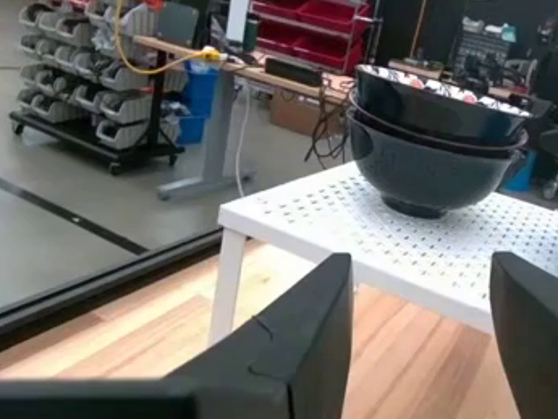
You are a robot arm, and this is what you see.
Could you tell me how far apart the point at (135, 191) and the point at (201, 39) really are? Answer: 0.79 m
camera to the point at (246, 141) distance pls Answer: 3.65 m
What is the depth value of the point at (285, 47)? Answer: 4.01 m
Depth reading at the point at (243, 319)? Answer: 0.45 m
Where along the depth axis is the point at (243, 115), counting from the camera? Answer: 2.91 m
How far is the point at (78, 26) from me, looking through this camera? Answer: 2.74 m
How far is the point at (135, 191) from where the picture was taken? Answer: 2.68 m
